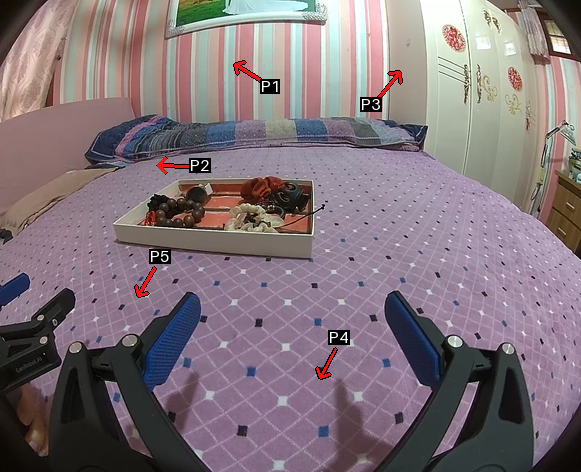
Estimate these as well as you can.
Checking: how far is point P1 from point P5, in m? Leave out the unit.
1.871
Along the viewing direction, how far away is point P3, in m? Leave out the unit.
1.253
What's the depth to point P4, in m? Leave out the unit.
0.141
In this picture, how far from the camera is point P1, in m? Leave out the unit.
1.399
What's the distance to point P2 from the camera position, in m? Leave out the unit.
0.896
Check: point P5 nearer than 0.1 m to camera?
no
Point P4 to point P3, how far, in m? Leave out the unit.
1.923
